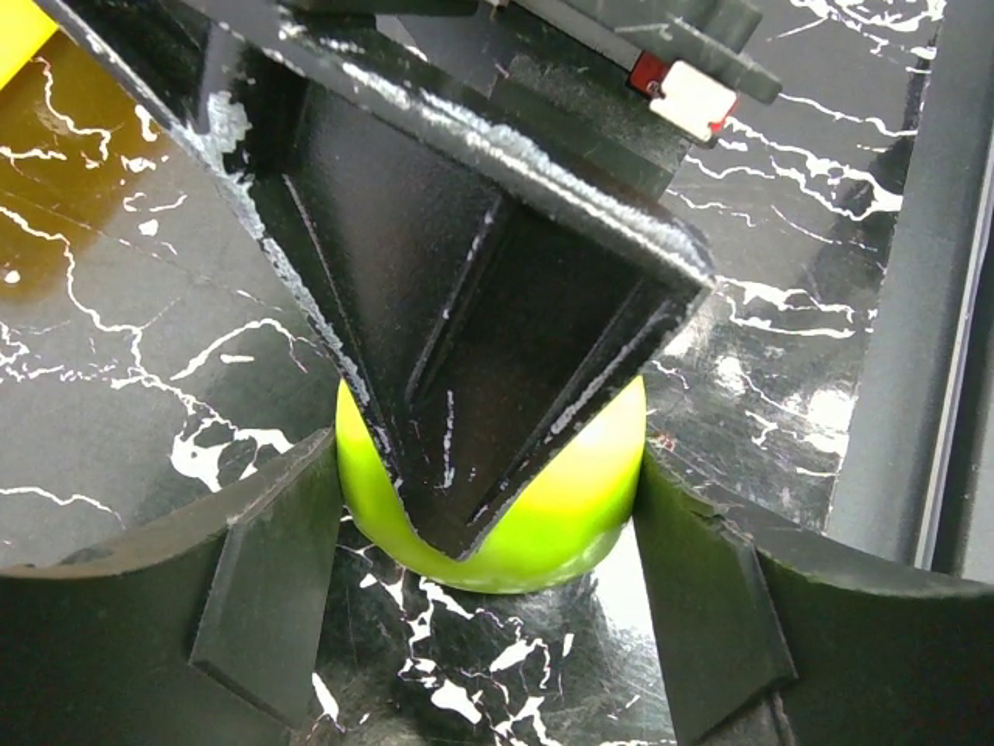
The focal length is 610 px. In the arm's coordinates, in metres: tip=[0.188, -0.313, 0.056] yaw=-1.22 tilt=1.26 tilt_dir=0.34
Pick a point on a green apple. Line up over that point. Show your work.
Green apple: at (564, 521)
Spot straight below the gripper: (491, 457)
Gap right in the picture ≈ 0.014 m
Gap up in the picture ≈ -0.019 m
Picture right, in the arm's axes = (cos(yaw), sin(yaw)) = (cos(-1.22), sin(-1.22)) = (0.344, -0.939)
Picture up, in the arm's axes = (-sin(yaw), cos(yaw)) = (0.939, 0.344)
Move = gap right × picture right + gap up × picture up = 0.014 × (0.344, -0.939) + (-0.019) × (0.939, 0.344) = (-0.013, -0.020) m
New position = tip + move = (0.188, -0.313) + (-0.013, -0.020) = (0.175, -0.333) m
Distance to move = √((-0.013)² + (-0.020)²) = 0.024 m
Already lined up (within 0.02 m)? 0.024 ≥ 0.02, so no
